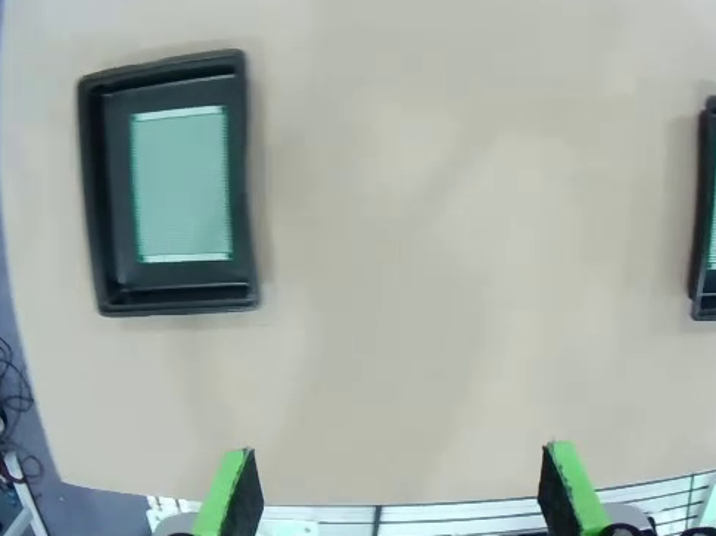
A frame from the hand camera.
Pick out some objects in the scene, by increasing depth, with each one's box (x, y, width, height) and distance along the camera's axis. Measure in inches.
green rectangular sheet: [131, 106, 102, 158], 14.8 in
black plastic tray: [78, 50, 181, 267], 15.8 in

